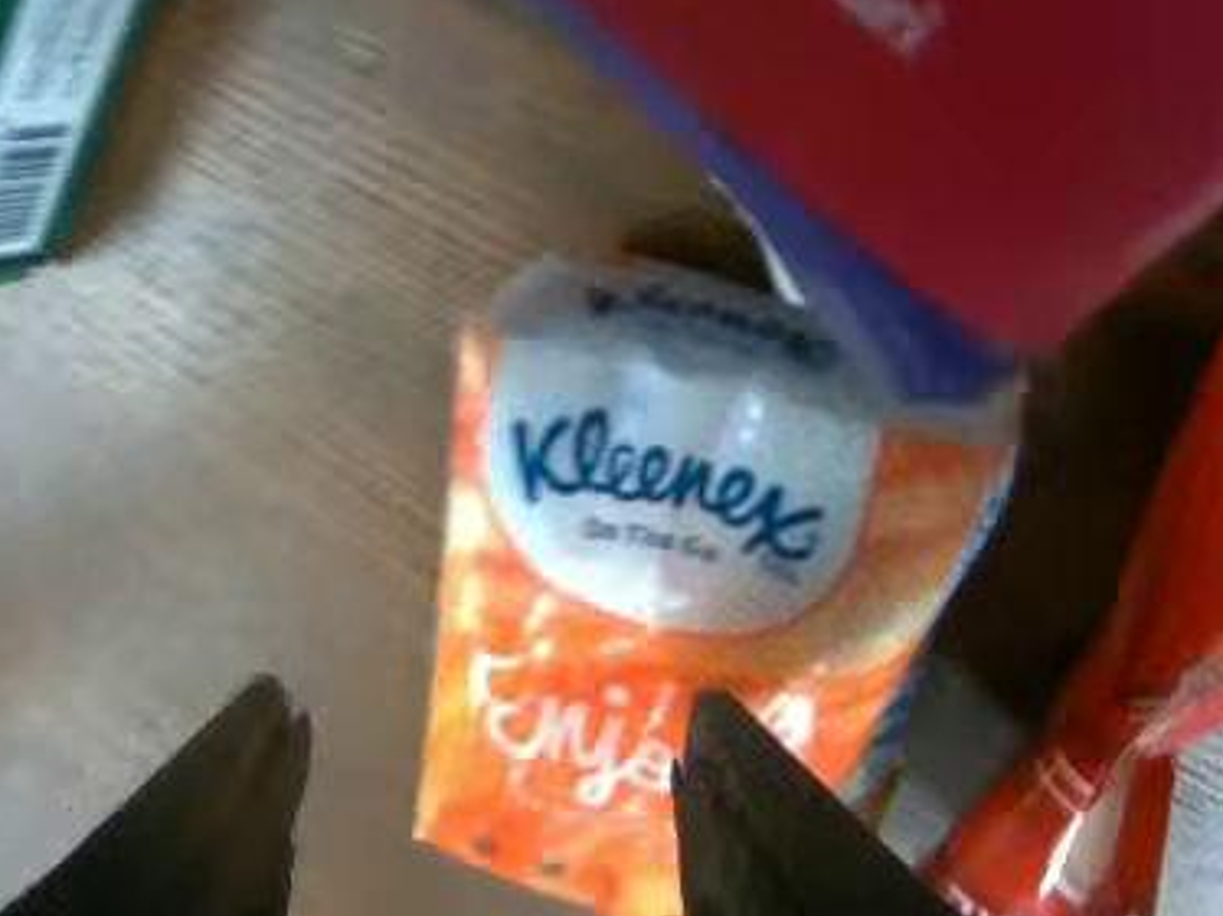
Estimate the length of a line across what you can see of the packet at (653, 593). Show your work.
Actual size ≈ 4.8 cm
Edges: (448, 507), (894, 696)
Size in pixels = √((894 − 448)² + (696 − 507)²) = 484 px
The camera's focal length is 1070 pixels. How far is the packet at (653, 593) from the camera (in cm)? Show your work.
Distance = focal length × actual size / size in pixels = 1070 × 4.8 / 484 = 10.6 cm
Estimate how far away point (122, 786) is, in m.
0.220
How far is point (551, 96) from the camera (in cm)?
12.9
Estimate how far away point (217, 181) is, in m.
0.158
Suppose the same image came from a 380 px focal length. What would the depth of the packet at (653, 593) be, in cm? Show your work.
Distance = focal length × actual size / size in pixels = 380 × 4.8 / 484 = 3.8 cm
